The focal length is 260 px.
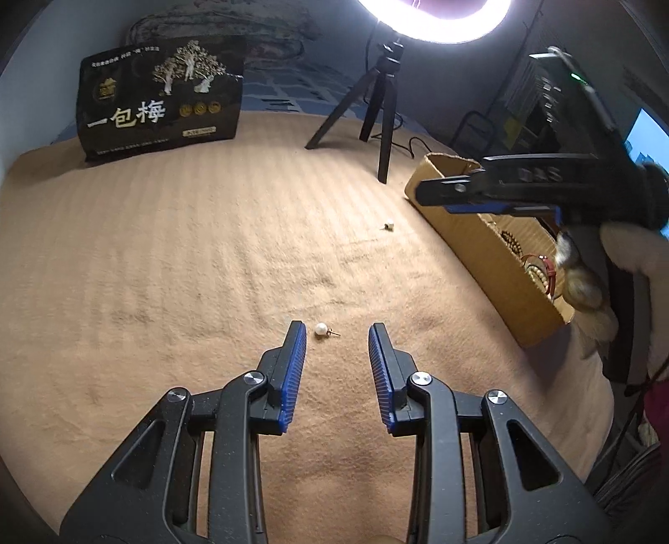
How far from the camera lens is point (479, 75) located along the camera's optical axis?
1285 mm

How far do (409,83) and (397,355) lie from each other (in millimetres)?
1865

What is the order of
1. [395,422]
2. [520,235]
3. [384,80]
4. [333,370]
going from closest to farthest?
[395,422] < [333,370] < [384,80] < [520,235]

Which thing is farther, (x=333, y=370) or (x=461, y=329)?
(x=461, y=329)

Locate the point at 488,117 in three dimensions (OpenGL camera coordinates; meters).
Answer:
(1.099, 1.046, -1.375)

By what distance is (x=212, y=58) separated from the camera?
0.214m

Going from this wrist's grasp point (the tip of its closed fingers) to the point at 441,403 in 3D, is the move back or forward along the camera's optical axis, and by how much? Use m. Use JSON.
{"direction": "back", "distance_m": 0.065}

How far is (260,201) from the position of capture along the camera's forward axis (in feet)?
0.783

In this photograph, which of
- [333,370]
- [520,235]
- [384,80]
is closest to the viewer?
[333,370]

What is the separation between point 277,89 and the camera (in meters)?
0.564

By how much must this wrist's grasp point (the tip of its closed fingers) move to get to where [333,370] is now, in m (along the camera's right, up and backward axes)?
(-0.001, -0.034, -0.025)

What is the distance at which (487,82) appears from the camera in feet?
4.257

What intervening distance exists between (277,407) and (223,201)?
20.7 centimetres

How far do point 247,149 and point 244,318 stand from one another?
0.773 ft

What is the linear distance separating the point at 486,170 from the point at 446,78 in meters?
1.917

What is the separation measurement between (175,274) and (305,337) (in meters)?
0.117

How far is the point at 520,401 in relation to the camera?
0.170 meters

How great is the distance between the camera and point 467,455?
0.430ft

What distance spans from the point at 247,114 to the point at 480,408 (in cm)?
47.4

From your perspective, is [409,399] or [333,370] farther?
[333,370]

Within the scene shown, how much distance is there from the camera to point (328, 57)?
3.744ft

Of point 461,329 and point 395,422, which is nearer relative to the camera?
point 395,422

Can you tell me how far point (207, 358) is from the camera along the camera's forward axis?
0.137 m

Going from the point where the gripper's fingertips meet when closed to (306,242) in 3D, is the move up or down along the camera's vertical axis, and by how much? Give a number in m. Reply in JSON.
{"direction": "up", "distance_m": 0.053}

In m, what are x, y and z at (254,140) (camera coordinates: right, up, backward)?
(-0.113, 0.170, -0.315)

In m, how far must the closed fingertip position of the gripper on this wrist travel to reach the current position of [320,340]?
0.042

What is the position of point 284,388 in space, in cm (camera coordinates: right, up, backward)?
(-1.6, -4.0, -7.5)
